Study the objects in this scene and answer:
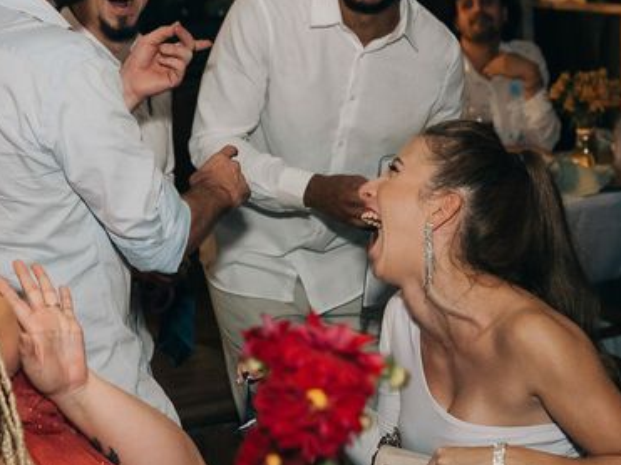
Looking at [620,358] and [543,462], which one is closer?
[543,462]

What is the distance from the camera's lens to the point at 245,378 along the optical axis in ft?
7.78

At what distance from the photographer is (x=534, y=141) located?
202 inches

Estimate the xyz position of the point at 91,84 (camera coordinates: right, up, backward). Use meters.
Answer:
(-0.35, 0.23, -2.29)

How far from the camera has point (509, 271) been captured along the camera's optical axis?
232cm

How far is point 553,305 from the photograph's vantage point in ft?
7.62

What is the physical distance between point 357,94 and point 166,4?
3.67 m

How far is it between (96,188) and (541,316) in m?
0.74

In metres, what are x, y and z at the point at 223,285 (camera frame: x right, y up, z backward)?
(-0.21, -0.13, -3.47)

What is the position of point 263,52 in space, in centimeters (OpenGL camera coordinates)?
(-11, 42, -339)

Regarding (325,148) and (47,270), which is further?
(325,148)

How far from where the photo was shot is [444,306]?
7.48ft

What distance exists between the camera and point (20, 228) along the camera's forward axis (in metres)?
2.39

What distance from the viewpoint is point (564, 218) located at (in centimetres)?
235

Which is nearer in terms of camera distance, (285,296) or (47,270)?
(47,270)

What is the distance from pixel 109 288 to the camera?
252cm

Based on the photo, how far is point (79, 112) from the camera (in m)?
2.29

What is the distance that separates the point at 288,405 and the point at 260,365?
2.3 inches

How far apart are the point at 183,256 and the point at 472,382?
1.94 ft

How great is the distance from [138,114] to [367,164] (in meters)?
0.61

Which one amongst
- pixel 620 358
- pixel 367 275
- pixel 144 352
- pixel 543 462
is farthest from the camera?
pixel 620 358

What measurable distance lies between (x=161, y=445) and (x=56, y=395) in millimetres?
166

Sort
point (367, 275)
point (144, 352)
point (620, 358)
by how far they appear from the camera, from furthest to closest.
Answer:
point (620, 358)
point (367, 275)
point (144, 352)
